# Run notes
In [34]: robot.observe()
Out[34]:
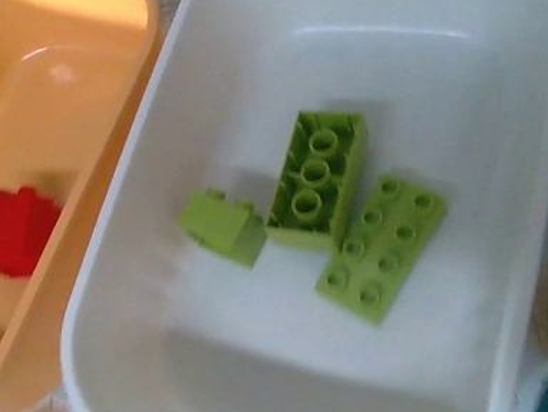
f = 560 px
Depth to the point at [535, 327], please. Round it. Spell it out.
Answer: nine inches
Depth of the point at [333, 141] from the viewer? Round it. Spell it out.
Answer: ten inches
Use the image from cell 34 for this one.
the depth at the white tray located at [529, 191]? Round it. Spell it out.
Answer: eight inches
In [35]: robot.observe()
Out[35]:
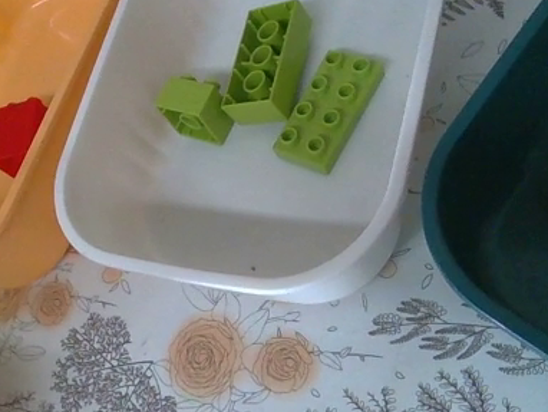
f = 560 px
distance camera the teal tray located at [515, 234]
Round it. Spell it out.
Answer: ten inches
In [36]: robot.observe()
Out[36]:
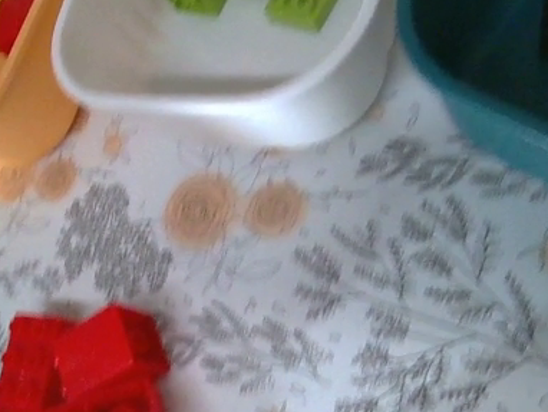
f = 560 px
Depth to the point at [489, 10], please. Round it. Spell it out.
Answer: ten inches
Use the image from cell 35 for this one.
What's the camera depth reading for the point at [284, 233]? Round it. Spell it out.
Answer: eleven inches
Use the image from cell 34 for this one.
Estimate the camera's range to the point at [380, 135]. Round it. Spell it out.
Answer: eleven inches
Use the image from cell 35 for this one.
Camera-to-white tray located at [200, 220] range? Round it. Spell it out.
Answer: twelve inches
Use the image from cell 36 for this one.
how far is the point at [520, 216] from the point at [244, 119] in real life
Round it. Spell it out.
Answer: five inches
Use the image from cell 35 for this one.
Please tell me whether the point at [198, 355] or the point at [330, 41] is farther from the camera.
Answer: the point at [330, 41]
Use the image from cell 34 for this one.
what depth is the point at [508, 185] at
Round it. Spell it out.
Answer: ten inches
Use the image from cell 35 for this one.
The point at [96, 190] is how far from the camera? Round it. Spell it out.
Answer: eleven inches
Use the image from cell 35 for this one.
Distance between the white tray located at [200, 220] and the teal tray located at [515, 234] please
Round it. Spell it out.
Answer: six inches
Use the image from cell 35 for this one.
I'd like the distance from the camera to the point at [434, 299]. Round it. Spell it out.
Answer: ten inches
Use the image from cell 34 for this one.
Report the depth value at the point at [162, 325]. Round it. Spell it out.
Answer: ten inches
